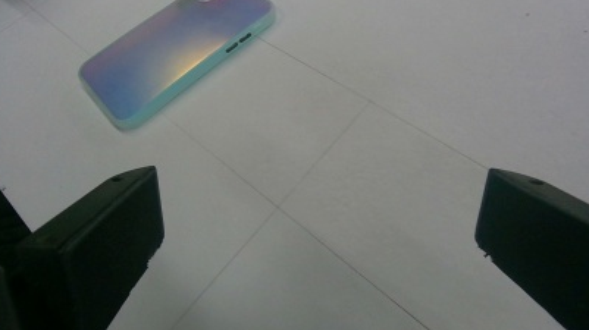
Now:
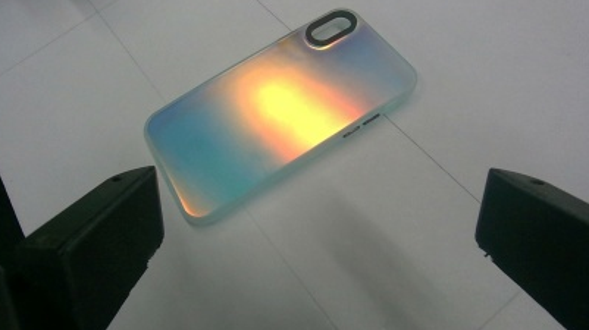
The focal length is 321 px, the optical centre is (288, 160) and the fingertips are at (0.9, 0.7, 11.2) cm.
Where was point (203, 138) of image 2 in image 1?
[123, 70]
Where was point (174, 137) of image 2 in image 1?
[101, 74]
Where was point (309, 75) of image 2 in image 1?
[197, 19]
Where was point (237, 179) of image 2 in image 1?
[150, 90]
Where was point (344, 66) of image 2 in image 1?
[222, 8]
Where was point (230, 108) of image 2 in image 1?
[142, 49]
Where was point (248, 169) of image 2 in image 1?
[157, 82]
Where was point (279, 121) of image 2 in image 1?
[178, 49]
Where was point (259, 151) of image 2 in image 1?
[164, 70]
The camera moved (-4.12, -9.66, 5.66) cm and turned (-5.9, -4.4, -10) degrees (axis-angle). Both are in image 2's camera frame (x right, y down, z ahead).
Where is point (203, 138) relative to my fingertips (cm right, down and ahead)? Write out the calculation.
In image 1: (123, 70)
Lens distortion: small
Corrected for the turn = (123, 70) rotated by (5.9, 4.4, 10) degrees = (168, 11)
Parallax in y = 11 - 138 = -127 px
Pixels from centre = 11 - 160 = -149 px
Depth = (focal length * move down - pixels from centre * move ahead) / parallax = (321 * (-9.66) - (-149) * 5.66) / (-127) = (-3100.86 - (-843.34)) / (-127) = -2257.52 / (-127) = 17.8 cm
Right of the camera = (x - centre x) * depth / focal length = (203 - 288) * 17.8 / 321 = -4.7 cm
Down from the camera = (y - centre y) * depth / focal length = (138 - 160) * 17.8 / 321 = -1.2 cm
Offset = (right, down, depth) - fingertips = (-4.7, -1.2, 17.8) - (0.9, 0.7, 11.2) = (-5.6, -1.9, 6.6) cm
Between the fingers? no
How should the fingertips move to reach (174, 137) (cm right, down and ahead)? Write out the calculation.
In image 1: (101, 74)
Lens distortion: small
Corrected for the turn = (101, 74) rotated by (5.9, 4.4, 10) degrees = (147, 12)
Parallax in y = 12 - 137 = -125 px
Pixels from centre = 12 - 160 = -148 px
Depth = (focal length * move down - pixels from centre * move ahead) / parallax = (321 * (-9.66) - (-148) * 5.66) / (-125) = (-3100.86 - (-837.68)) / (-125) = -2263.18 / (-125) = 18.1 cm
Right of the camera = (x - centre x) * depth / focal length = (174 - 288) * 18.1 / 321 = -6.4 cm
Down from the camera = (y - centre y) * depth / focal length = (137 - 160) * 18.1 / 321 = -1.3 cm
Offset = (right, down, depth) - fingertips = (-6.4, -1.3, 18.1) - (0.9, 0.7, 11.2) = (-7.3, -2.0, 6.9) cm
Between the fingers? no
